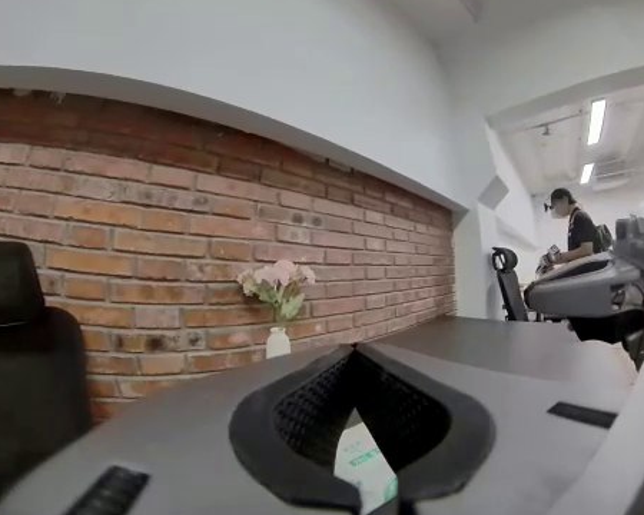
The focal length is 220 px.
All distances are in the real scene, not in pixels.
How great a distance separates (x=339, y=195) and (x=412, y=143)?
0.485 m

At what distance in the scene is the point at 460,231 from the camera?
128.4 centimetres

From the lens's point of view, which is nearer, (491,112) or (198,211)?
(198,211)

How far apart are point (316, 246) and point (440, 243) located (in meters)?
0.888

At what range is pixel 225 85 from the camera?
441mm

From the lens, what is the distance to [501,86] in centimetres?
97.5

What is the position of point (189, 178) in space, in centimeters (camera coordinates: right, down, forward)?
(-36.9, -20.7, 53.1)

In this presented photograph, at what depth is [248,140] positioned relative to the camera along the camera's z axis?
2.027 feet

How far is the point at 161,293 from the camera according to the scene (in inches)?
19.26

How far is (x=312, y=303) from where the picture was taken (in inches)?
28.38

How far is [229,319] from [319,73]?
0.851 meters

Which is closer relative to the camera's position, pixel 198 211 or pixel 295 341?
pixel 198 211

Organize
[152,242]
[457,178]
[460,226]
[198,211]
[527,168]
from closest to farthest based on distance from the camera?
[152,242], [198,211], [457,178], [460,226], [527,168]

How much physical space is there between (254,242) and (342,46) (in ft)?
2.982

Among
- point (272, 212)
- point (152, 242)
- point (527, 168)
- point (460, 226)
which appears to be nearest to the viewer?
point (152, 242)

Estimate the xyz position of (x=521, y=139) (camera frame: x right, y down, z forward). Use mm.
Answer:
(3124, -1821, 2221)

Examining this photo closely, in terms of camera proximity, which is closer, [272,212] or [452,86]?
[272,212]

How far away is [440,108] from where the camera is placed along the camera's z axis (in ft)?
3.771

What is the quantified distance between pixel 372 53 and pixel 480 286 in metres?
1.513

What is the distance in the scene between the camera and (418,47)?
3.658 feet

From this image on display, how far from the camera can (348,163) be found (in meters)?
0.763

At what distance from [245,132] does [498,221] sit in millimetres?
2376

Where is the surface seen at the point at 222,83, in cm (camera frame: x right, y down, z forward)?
(-27.3, -43.5, 43.6)
